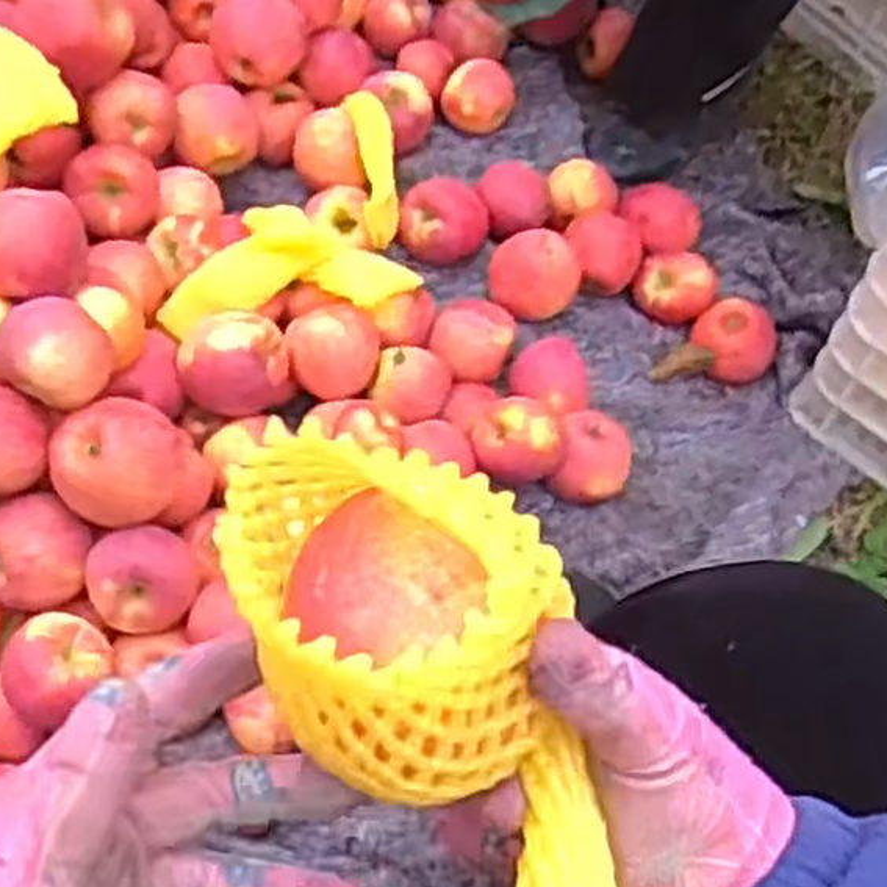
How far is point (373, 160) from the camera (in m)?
1.004
